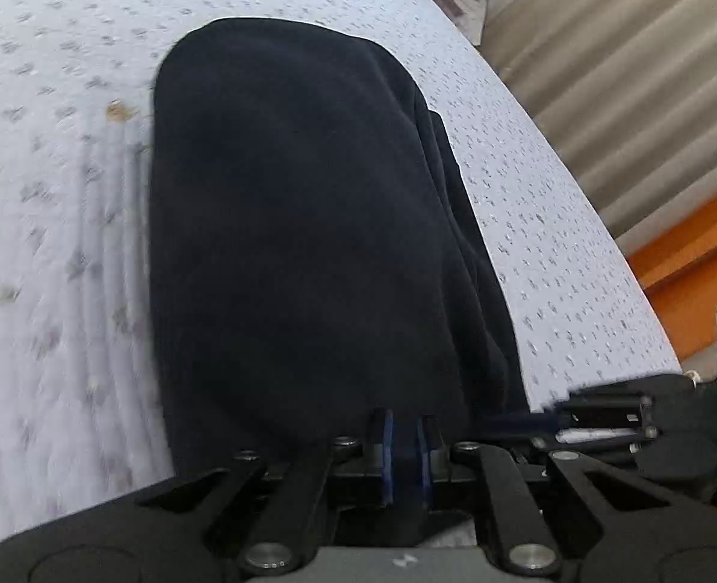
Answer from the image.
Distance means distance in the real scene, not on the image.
Query: Between the spot at pixel <79, 167> and the spot at pixel <136, 399>, what's the distance? Reply in plain English.
Result: The distance separating the spot at pixel <79, 167> and the spot at pixel <136, 399> is roughly 14.3 cm.
Query: How far is the spot at pixel <136, 399> from where the picture was taken? Reply in plain English.
Result: Seen from the camera, the spot at pixel <136, 399> lies at a depth of 18.2 cm.
Query: So how far away from us is the spot at pixel <135, 64> in this picture? Reply in plain English.
Result: As far as I can tell, the spot at pixel <135, 64> is 29.7 cm from the camera.
Query: Depth ordering question: the spot at pixel <79, 167> in front of the spot at pixel <190, 249> relative to the camera? (Y/N)
Result: N
